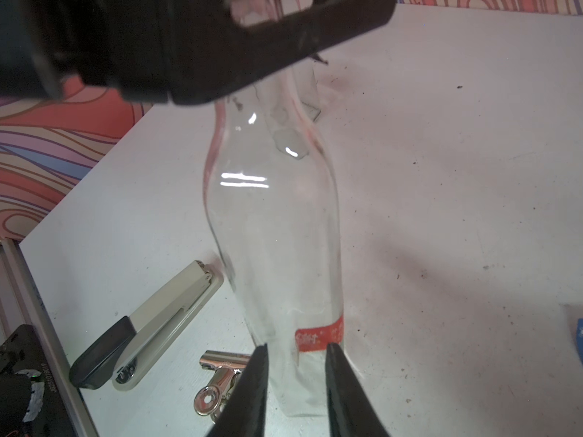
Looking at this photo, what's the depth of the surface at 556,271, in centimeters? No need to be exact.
Around 21 centimeters.
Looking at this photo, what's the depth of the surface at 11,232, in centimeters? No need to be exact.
Around 47 centimeters.
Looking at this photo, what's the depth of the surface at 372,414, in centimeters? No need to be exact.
Around 6 centimeters.
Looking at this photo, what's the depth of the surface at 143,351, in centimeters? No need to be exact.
Around 27 centimeters.
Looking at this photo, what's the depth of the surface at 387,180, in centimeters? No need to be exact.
Around 29 centimeters.
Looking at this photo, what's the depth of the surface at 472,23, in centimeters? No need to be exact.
Around 36 centimeters.
